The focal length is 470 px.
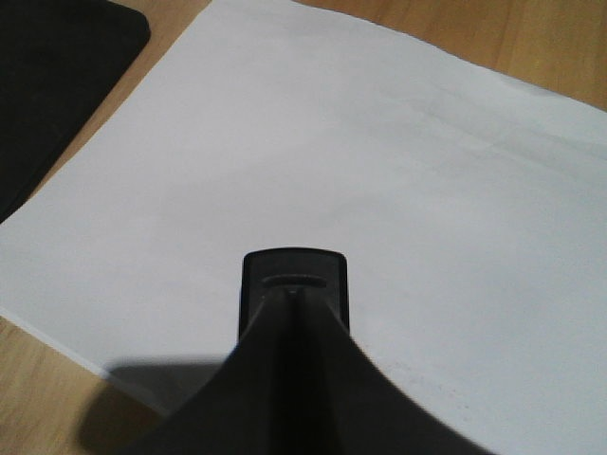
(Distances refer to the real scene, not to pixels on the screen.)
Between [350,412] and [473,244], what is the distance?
16.5 centimetres

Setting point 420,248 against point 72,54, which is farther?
point 72,54

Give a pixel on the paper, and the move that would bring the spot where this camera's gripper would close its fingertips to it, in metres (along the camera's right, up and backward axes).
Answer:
(379, 190), offset (0.042, 0.039, -0.108)

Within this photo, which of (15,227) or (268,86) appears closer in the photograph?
(15,227)

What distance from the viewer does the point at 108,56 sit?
27.1 cm

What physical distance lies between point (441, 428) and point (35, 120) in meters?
0.255

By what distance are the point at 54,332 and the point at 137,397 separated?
0.048m

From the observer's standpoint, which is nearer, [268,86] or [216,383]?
[216,383]

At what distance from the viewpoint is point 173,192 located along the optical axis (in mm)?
233

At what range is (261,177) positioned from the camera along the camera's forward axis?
23.5cm

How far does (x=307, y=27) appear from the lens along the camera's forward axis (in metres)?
0.288

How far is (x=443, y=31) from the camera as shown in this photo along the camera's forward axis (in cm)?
28.2

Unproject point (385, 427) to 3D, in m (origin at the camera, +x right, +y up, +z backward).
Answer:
(0.012, -0.029, -0.063)

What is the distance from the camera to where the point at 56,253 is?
218 millimetres

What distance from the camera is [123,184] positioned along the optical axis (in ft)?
0.774

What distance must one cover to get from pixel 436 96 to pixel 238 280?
149mm

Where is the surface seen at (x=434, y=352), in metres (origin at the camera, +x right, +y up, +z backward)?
(0.058, -0.059, -0.192)

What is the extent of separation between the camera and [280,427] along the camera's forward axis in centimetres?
6.4
